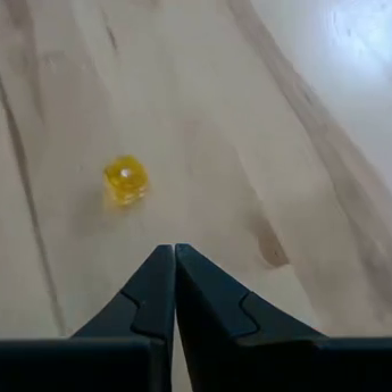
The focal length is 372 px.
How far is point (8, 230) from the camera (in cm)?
13.8
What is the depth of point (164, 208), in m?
0.145
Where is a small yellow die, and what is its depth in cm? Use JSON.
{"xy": [124, 181], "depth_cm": 13.5}
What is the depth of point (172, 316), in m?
0.067
